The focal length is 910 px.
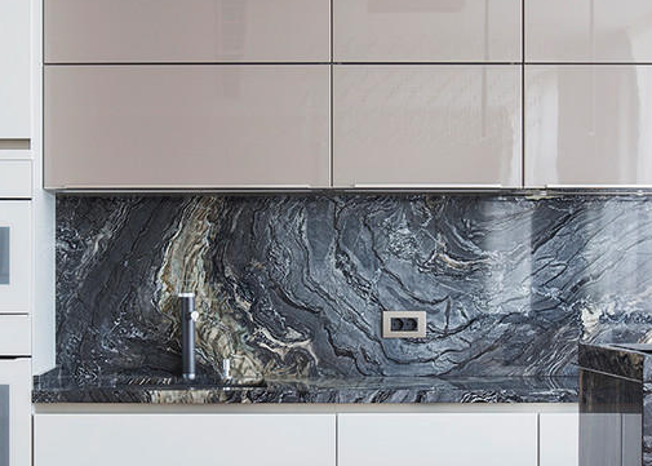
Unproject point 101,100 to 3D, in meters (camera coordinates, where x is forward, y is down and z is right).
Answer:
(2.66, -0.39, -0.66)

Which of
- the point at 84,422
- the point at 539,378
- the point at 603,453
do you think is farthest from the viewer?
the point at 539,378

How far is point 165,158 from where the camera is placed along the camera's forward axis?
8.75 feet

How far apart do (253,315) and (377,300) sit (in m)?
0.42

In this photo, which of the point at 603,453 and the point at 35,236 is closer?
the point at 603,453

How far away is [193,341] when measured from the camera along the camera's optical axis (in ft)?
9.58

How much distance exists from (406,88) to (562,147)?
0.49 m

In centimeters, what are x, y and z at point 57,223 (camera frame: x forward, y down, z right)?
(300, -3, -89)

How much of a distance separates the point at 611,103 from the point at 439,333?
91cm

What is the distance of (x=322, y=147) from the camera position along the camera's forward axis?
270 centimetres

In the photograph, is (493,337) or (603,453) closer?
(603,453)

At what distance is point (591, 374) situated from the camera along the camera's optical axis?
5.53 ft

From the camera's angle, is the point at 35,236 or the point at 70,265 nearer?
the point at 35,236

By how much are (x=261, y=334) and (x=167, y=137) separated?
0.76m

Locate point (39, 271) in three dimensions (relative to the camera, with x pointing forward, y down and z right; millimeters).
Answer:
(2636, 114, -839)

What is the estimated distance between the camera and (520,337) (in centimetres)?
307

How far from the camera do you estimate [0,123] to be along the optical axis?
2506mm

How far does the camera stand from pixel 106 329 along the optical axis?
9.85 ft

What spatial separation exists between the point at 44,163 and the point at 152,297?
614mm

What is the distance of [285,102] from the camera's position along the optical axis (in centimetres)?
270

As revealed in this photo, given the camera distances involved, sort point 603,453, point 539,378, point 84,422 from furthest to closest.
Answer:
1. point 539,378
2. point 84,422
3. point 603,453

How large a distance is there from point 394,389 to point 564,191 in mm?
854

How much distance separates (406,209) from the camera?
308 centimetres
